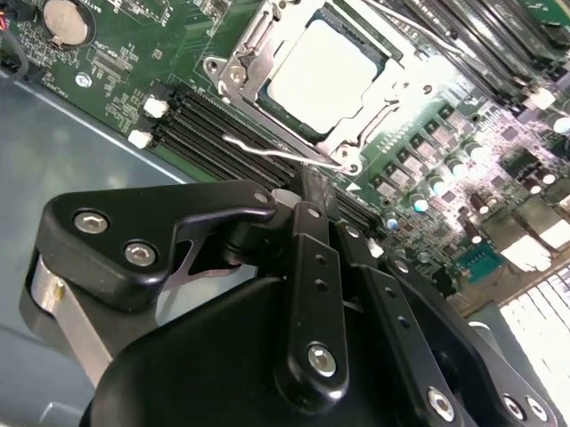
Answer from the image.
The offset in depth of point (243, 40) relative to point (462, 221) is -2.2 in.
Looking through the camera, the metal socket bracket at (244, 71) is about 6.8 in away.
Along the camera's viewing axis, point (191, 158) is 8.0 in out.
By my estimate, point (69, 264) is 2.7 in from the camera.
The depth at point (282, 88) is 6.8 in.
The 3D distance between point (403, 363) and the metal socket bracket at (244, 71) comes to 5.8 in.
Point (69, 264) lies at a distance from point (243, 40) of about 5.3 in.
